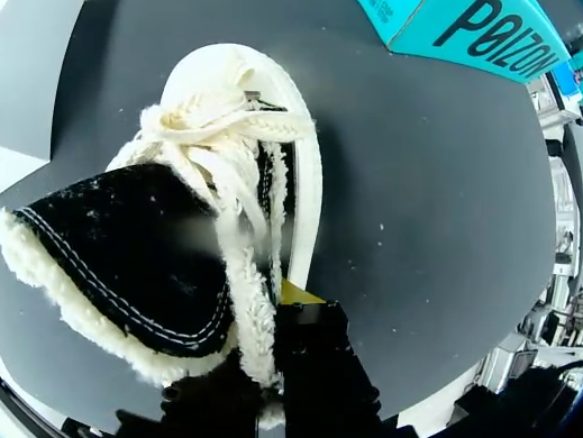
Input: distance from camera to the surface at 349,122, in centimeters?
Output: Maybe 18.4 centimeters.
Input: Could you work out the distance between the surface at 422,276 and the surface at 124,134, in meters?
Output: It comes to 0.297 meters.
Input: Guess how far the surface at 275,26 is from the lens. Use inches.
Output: Depth: 6.9 inches.
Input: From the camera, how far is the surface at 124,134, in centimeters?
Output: Close to 15.8 centimeters.
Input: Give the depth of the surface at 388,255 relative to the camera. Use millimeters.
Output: 188 millimeters, roughly.
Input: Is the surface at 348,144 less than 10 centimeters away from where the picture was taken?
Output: no
